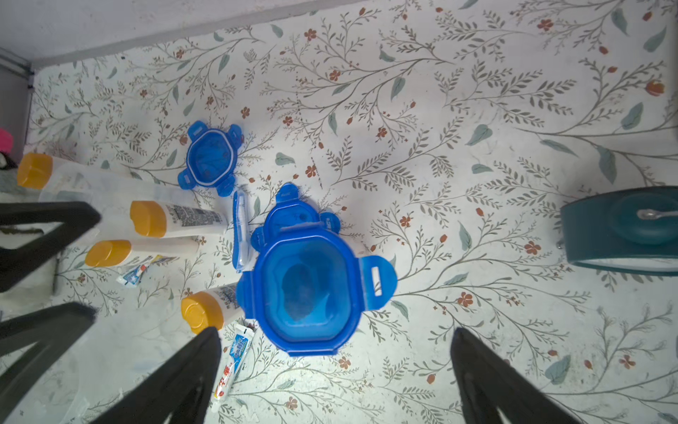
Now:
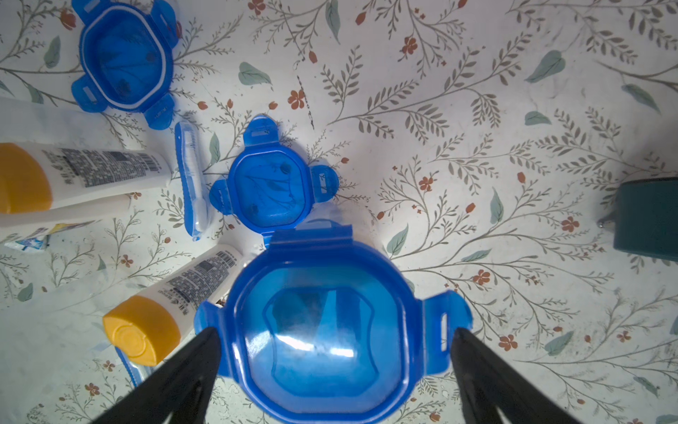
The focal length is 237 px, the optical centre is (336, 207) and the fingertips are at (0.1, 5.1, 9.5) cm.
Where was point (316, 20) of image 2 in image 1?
[323, 125]
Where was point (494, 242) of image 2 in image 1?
[469, 266]
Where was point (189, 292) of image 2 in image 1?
[231, 296]
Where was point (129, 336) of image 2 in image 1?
[195, 313]
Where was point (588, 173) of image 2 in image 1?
[534, 205]
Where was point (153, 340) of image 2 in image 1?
[208, 316]
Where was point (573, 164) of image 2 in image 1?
[520, 199]
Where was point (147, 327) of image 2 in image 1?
[206, 308]
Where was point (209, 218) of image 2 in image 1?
[249, 256]
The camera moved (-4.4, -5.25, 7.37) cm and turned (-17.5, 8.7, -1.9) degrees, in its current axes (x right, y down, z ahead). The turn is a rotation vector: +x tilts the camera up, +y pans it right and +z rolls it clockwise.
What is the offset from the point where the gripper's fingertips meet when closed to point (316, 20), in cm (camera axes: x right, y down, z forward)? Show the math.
Same point in image 1: (323, 125)
Lens distortion: small
With the camera's turn undone = (323, 125) rotated by (17.5, -8.7, 1.9) degrees = (285, 27)
Shift in x = 285 − 316 = -31 px
Pixels from centre = 285 − 336 = -51 px
Depth = (focal length × move right − pixels from centre × move ahead) ÷ shift = (237 × (-4.4) − (-51) × 7.37) ÷ (-31) = (-1042.8 − (-375.87)) ÷ (-31) = -666.93 ÷ (-31) = 21.5 cm
Right of the camera ≈ -1.7 cm
Down from the camera ≈ -15.9 cm
From the fingertips = (right, down, depth) − fingertips = (-1.7, -15.9, 21.5) − (0.1, 5.1, 9.5) = (-1.8, -21.0, 12.0) cm
Between the fingers? no
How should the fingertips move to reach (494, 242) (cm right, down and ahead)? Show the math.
Same point in image 1: (469, 266)
Lens distortion: small
With the camera's turn undone = (469, 266) rotated by (17.5, -8.7, 1.9) degrees = (421, 194)
Shift in x = 421 − 494 = -73 px
Pixels from centre = 421 − 336 = 85 px
Depth = (focal length × move right − pixels from centre × move ahead) ÷ shift = (237 × (-4.4) − 85 × 7.37) ÷ (-73) = (-1042.8 − 626.45) ÷ (-73) = -1669.25 ÷ (-73) = 22.9 cm
Right of the camera ≈ 15.3 cm
Down from the camera ≈ 3.1 cm
From the fingertips = (right, down, depth) − fingertips = (15.3, 3.1, 22.9) − (0.1, 5.1, 9.5) = (15.2, -2.0, 13.4) cm
Between the fingers? no
